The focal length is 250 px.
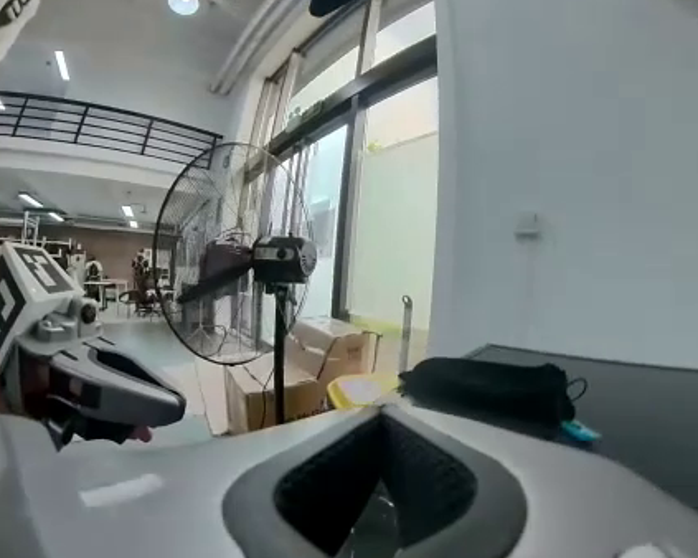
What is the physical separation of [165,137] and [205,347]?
495.7 centimetres

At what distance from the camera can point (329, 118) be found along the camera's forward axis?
2176 millimetres

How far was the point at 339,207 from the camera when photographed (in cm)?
193.6

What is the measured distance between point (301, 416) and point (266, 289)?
0.718 metres

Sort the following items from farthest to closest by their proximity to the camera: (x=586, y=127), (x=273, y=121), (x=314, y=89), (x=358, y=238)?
(x=273, y=121)
(x=314, y=89)
(x=358, y=238)
(x=586, y=127)

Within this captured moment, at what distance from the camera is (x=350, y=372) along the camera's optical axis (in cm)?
134.6

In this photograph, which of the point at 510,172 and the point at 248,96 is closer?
the point at 510,172

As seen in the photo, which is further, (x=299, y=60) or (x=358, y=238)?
(x=299, y=60)

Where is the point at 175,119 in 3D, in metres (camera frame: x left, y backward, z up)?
(3.216, -3.756, 2.886)

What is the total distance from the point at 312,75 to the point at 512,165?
3.071 meters

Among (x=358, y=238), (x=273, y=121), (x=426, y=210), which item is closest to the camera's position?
(x=426, y=210)

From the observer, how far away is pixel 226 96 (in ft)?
14.030

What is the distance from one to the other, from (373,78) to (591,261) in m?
1.988

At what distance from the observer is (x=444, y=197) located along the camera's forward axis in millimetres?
978

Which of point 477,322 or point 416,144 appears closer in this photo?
point 477,322

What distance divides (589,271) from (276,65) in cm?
496.8

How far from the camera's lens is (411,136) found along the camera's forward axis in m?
1.537

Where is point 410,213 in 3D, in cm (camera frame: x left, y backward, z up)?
(-37.2, -150.0, 40.6)

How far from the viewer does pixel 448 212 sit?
96.5 cm

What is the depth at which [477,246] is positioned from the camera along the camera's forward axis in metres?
0.889

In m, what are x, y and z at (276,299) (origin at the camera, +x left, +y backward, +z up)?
(0.250, -0.857, -0.070)

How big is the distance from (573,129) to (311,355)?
156.1 centimetres

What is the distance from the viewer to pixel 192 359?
2.458 metres
